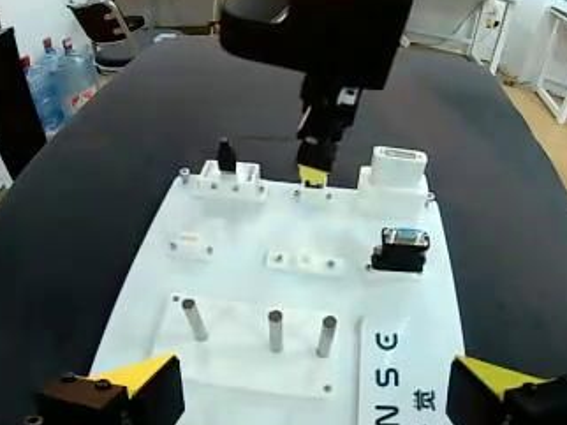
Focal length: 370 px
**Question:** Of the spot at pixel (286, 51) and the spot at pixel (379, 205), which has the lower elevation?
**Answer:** the spot at pixel (379, 205)

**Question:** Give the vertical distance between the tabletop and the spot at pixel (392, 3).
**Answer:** 19.5 centimeters

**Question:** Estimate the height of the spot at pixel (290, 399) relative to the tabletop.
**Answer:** 0.0 centimeters

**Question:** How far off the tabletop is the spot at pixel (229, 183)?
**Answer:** 2.4 centimeters

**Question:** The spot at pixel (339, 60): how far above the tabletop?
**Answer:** 15.7 centimeters

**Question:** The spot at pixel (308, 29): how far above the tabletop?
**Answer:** 17.3 centimeters

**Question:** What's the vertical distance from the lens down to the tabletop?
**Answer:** 22.8 centimeters

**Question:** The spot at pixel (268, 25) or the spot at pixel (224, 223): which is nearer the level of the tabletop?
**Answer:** the spot at pixel (224, 223)

